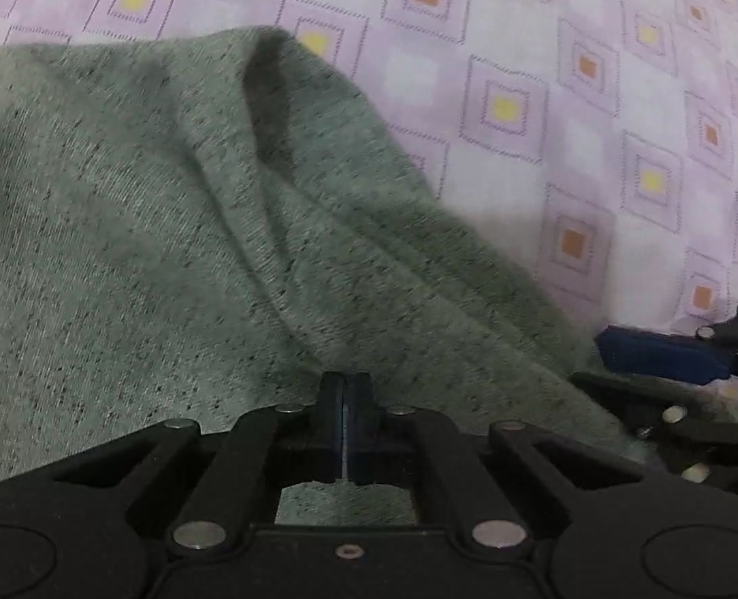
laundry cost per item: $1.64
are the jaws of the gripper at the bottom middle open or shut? they look shut, with the two tips pressed together.
From where this photo was taken, how far away is the spot at (251, 266) (mm)? A rough figure will do. Just the number. 145
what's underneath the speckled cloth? it's lying on a light purple and white sheet with a diamond pattern.
Camera distance of the spot at (406, 32) (mm)? A rough figure will do. Just the number. 173
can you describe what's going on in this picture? a speckled grey-green piece of fabric is lying on a pale purple patterned sheet, with black gripper jaws over it at the bottom. another dark gripper with a blue tip is at the right edge. the sheet has a print of diamonds with yellow and orange centres.
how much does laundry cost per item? it costs $1.64 per item.
How far back from the spot at (13, 185) is the spot at (309, 11) along the optical axis (mm)? A rough figure will do. Just the number. 32
From where the camera stands, is the purple bedsheet @ (551, 28) or the point @ (41, 246) closer? point @ (41, 246)
